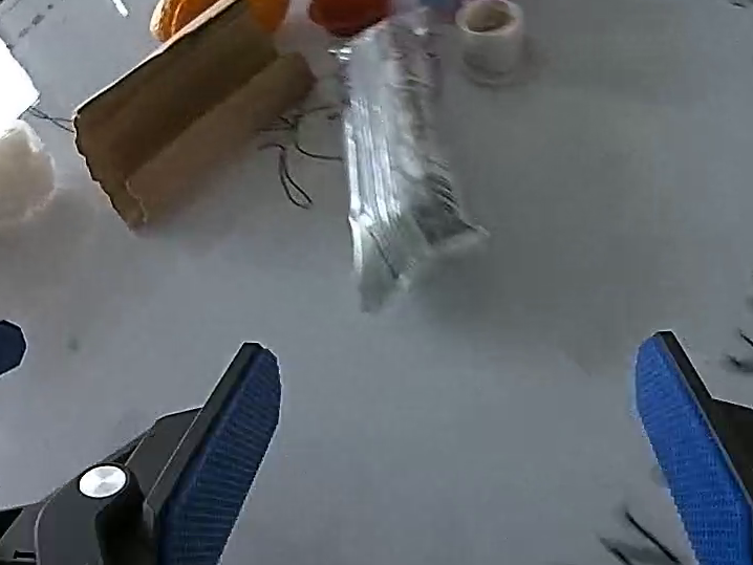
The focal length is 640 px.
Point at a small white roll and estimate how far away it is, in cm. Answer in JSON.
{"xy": [489, 22], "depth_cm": 25.6}
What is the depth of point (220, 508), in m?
0.082
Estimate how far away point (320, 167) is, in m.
0.252
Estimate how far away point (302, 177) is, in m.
0.250
